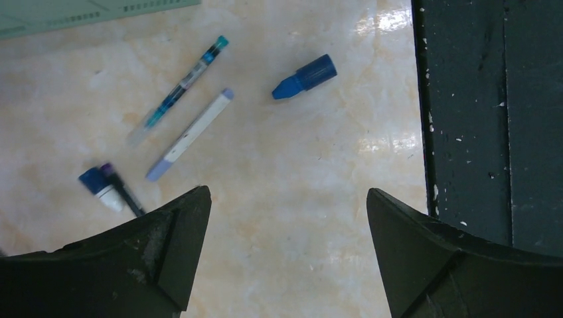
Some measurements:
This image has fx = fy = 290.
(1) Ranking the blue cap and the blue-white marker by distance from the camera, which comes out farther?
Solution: blue-white marker
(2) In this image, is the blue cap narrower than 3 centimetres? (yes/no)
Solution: yes
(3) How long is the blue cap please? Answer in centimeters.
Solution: 5.8
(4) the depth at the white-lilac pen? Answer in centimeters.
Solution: 27.4
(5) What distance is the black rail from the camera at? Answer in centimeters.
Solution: 24.7
